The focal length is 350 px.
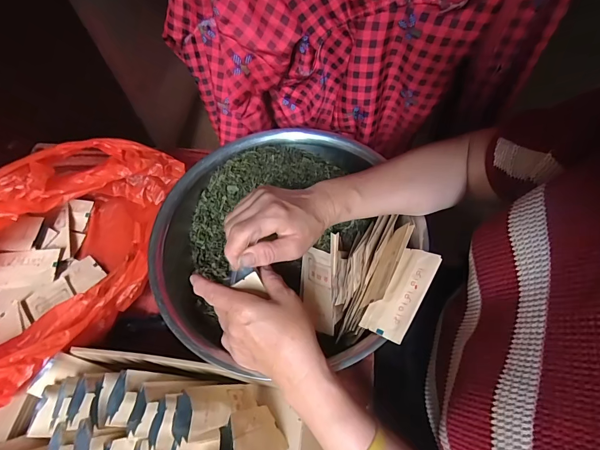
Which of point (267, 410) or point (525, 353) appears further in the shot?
point (267, 410)

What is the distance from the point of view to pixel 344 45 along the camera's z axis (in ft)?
1.677

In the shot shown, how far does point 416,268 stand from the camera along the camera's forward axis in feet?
1.308

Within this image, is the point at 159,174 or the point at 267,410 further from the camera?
the point at 159,174

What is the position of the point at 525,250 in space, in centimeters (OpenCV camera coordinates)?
(19.1, 2.1, 29.0)

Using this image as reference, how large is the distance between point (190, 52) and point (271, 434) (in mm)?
516

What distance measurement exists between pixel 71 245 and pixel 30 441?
0.266 m

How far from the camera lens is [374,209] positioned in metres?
0.406

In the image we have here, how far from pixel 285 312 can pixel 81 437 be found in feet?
0.769

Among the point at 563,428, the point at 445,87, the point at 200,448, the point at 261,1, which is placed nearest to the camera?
the point at 563,428

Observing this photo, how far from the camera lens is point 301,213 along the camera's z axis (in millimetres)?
358

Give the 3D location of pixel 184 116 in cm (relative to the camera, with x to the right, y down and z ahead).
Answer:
(-54.5, -51.6, 168.0)

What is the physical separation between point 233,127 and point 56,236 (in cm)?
31.5

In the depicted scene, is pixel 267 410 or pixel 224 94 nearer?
pixel 267 410

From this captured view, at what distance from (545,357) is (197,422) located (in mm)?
312

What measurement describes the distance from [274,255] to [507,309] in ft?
0.693

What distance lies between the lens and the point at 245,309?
0.342m

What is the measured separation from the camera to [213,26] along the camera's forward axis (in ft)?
1.553

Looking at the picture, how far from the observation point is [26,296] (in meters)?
0.510

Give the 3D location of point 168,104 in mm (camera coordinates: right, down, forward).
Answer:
(-596, -549, 1611)

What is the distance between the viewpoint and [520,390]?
0.247 m

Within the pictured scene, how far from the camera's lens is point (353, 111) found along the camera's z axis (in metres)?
0.552

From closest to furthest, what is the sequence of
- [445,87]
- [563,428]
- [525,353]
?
1. [563,428]
2. [525,353]
3. [445,87]
